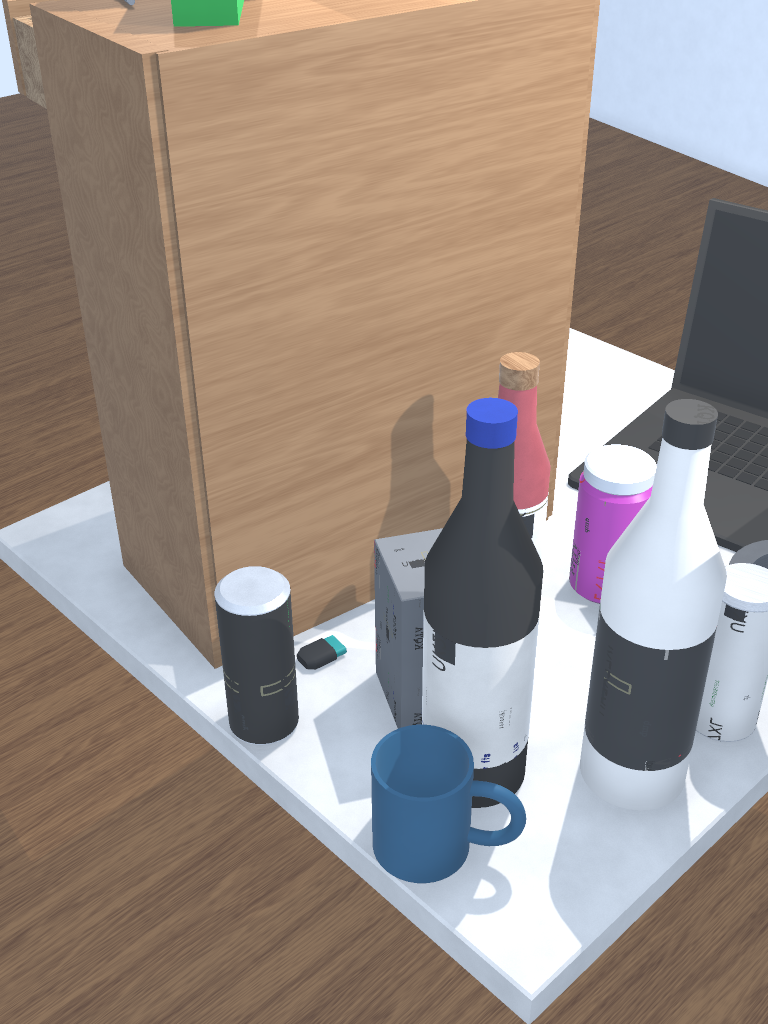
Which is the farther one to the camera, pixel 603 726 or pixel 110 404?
pixel 110 404

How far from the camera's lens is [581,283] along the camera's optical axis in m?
3.54

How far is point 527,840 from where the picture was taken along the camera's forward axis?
0.81 metres

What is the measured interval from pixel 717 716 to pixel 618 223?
3.32 m

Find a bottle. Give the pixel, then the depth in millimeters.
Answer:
(656,627), 732 millimeters

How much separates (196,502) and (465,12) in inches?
15.22

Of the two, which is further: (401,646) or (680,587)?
(401,646)

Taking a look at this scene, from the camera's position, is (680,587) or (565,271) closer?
(680,587)

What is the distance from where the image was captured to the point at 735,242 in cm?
119.8

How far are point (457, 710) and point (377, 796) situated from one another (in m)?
0.08

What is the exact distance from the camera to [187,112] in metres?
0.71

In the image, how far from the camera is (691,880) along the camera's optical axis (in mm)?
1764

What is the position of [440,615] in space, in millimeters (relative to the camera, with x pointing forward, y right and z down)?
(744, 36, 66)

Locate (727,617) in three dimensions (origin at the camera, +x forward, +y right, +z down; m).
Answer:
(0.814, 0.238, 0.073)

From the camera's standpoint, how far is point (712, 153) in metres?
4.40

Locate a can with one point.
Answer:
[737,657]

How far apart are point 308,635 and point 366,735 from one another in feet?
0.41

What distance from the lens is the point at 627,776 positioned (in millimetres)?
810

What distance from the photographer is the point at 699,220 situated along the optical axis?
3.96 metres
